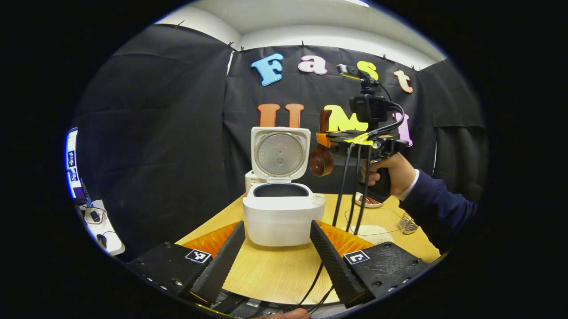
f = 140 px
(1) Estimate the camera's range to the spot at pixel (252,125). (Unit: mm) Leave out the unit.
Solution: 965
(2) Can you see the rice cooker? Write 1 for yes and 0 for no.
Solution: 1
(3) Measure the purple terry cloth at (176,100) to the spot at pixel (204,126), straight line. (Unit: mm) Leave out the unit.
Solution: Purple terry cloth not visible
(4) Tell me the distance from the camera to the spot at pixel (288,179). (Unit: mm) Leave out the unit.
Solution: 593
